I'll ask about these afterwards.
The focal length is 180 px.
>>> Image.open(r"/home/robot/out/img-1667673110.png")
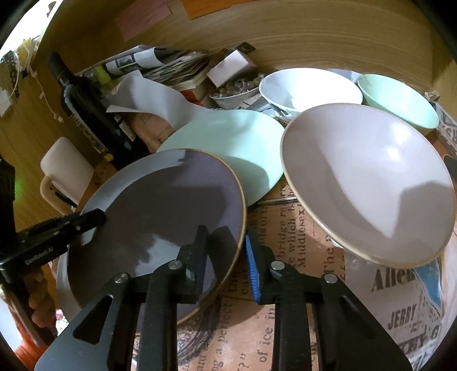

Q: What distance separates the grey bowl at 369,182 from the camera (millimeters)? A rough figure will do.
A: 128mm
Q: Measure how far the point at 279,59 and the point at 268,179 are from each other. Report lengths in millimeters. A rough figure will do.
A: 261mm
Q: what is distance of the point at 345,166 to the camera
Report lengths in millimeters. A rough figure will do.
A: 142mm
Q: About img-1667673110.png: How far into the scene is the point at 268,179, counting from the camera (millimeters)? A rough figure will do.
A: 163mm
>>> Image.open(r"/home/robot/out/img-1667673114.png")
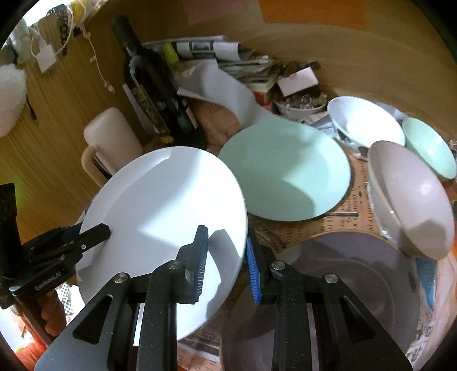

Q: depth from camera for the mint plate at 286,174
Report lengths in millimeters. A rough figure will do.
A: 224mm
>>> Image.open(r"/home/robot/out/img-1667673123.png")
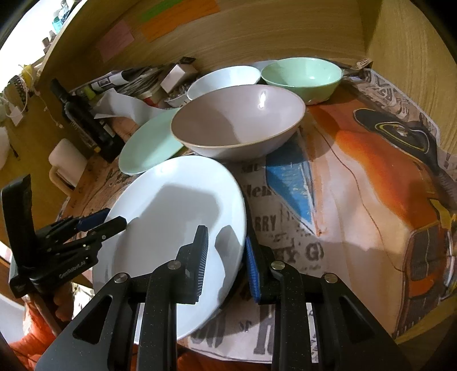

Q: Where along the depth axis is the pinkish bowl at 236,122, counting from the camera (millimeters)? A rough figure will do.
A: 242mm
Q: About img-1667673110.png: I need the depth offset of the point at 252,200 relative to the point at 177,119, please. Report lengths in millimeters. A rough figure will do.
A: -105mm
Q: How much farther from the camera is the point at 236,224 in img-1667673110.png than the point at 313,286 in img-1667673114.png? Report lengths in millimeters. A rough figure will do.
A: 56mm
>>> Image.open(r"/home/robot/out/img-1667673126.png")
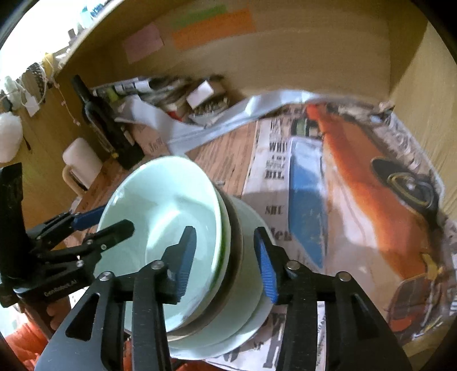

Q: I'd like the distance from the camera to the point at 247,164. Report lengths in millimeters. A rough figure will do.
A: 279mm
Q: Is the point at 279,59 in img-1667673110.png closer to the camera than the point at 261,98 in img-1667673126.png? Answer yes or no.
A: Yes
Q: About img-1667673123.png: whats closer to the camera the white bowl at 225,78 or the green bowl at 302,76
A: The green bowl
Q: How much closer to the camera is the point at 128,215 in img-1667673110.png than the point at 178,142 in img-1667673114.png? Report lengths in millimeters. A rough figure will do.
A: 111mm
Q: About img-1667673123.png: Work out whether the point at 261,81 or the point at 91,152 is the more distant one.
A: The point at 91,152
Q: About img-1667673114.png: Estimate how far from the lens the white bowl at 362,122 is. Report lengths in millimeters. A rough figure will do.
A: 228mm
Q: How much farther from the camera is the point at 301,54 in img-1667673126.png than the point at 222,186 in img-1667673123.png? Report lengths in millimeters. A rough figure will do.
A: 126mm
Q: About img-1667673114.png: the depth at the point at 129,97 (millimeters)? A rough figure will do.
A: 286mm
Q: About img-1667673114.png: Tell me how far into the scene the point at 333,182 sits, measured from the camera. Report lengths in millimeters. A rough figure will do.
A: 189mm
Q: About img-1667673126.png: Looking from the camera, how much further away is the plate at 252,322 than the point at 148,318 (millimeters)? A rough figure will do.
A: 65mm
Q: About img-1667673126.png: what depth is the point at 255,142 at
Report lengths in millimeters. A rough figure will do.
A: 315mm
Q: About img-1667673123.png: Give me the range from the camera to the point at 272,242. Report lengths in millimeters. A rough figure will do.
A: 135mm
